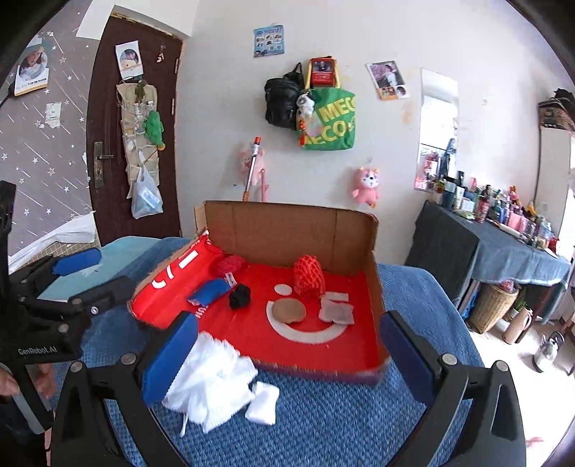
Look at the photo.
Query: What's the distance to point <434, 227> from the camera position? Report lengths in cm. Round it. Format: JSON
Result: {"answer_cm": 107}
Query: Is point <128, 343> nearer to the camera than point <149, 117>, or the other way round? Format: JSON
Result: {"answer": "point <128, 343>"}
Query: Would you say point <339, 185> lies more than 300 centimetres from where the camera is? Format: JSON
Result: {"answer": false}
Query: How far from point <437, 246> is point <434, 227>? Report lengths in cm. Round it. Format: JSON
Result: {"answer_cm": 13}
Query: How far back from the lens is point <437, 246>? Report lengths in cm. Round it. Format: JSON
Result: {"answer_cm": 101}
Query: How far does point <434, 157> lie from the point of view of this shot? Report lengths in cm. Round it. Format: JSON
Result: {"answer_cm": 112}
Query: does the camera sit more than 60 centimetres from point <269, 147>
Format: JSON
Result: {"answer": true}
